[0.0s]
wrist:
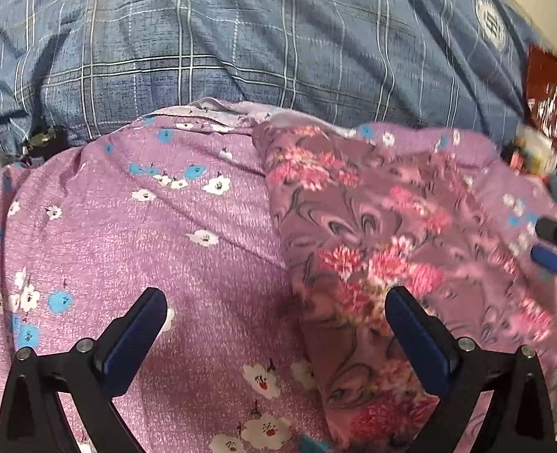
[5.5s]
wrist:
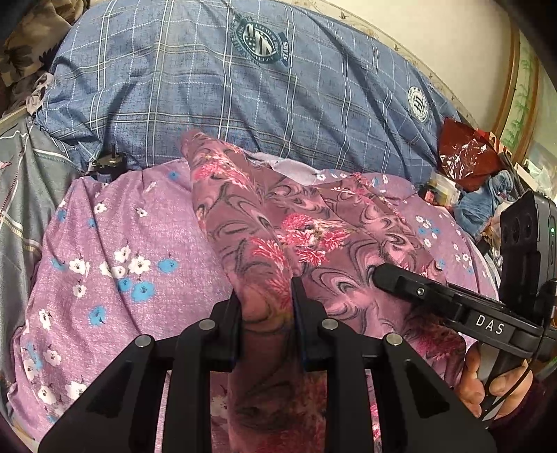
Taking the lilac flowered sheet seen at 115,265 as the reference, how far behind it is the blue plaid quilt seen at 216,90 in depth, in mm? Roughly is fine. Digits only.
144
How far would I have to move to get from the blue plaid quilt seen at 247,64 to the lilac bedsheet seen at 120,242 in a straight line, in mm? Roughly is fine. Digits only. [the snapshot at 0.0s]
254
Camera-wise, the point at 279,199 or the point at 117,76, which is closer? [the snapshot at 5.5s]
point at 279,199
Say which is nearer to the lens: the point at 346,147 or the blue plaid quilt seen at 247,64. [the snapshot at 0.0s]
point at 346,147
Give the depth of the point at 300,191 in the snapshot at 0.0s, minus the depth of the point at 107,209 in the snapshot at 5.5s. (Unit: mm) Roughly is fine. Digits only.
-73
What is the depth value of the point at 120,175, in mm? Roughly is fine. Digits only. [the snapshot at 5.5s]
330
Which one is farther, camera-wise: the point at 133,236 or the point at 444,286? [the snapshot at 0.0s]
point at 133,236
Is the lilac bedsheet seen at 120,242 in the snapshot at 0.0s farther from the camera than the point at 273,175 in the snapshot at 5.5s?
Nope.
